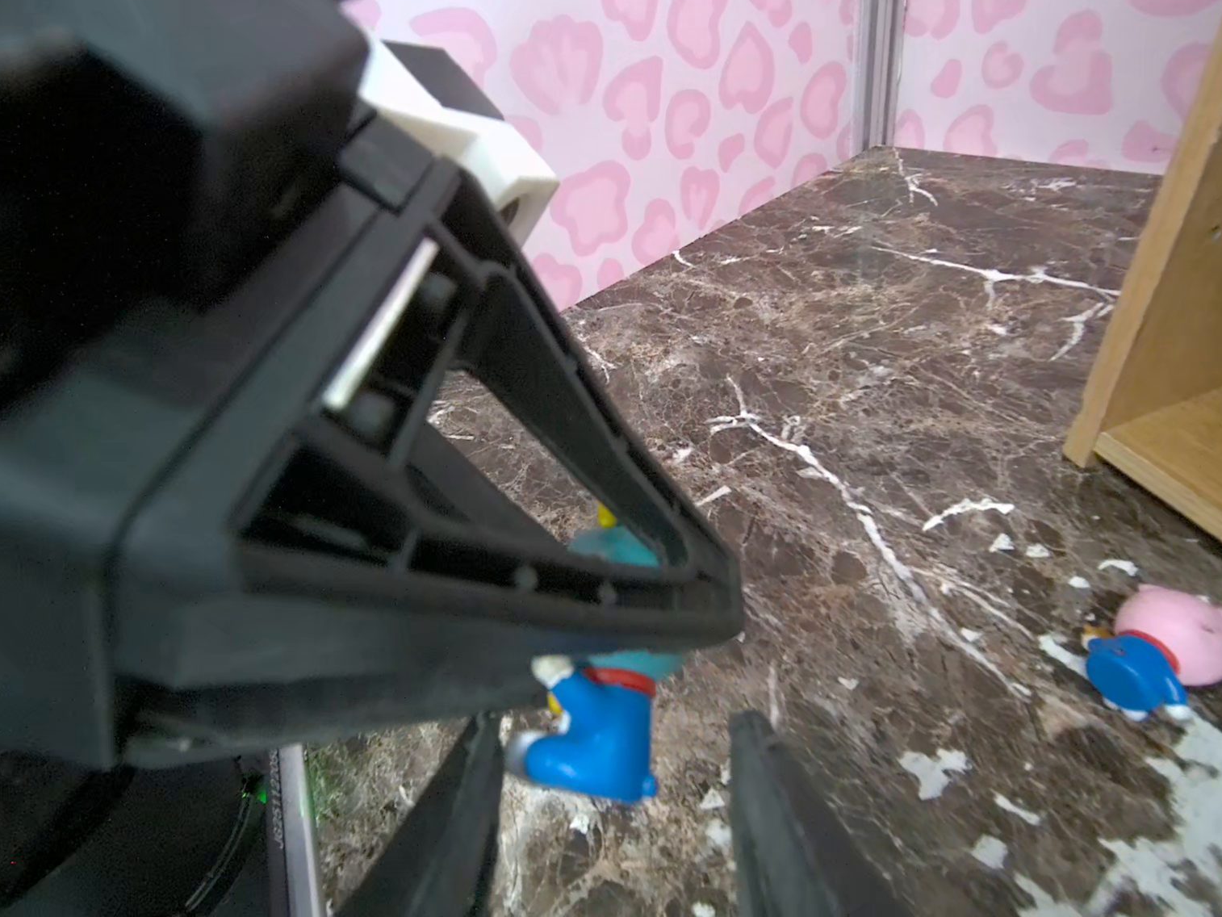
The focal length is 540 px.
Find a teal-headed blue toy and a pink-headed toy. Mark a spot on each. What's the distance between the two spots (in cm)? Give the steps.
Teal-headed blue toy: pixel (593, 760), depth ~ 8.3 cm
Pink-headed toy: pixel (1174, 639), depth ~ 17.9 cm
Offset across the image ~ 19.0 cm
Depth offset = 17.9 - 8.3 = 9.6 cm
Total distance = sqrt(offset across the image**2 + depth offset**2) = sqrt(19.0**2 + 9.6**2) = 21.3 cm
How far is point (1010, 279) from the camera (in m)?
0.385
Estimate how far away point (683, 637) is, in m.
0.079
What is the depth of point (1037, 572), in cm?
22.9
